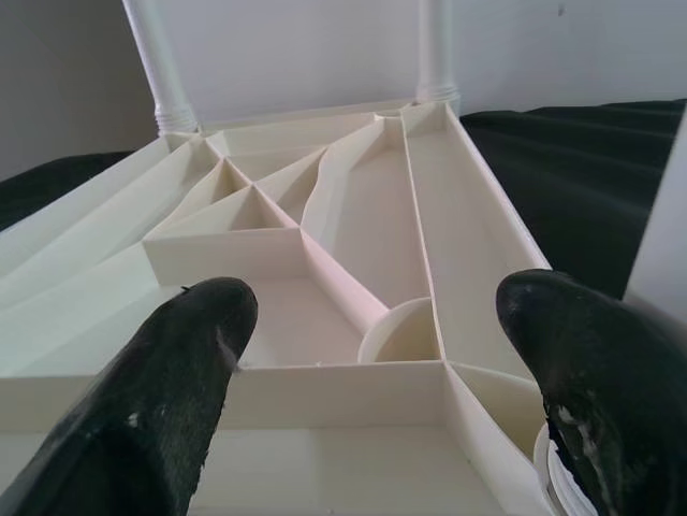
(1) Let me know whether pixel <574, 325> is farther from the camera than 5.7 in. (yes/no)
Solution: No
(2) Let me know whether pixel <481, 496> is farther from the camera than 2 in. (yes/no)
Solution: Yes
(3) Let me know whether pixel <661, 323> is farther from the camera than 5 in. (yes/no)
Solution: No
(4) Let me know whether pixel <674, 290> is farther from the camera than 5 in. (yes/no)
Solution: No
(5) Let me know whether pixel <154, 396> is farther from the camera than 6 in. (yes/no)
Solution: No
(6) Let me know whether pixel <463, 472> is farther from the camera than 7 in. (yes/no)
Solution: No
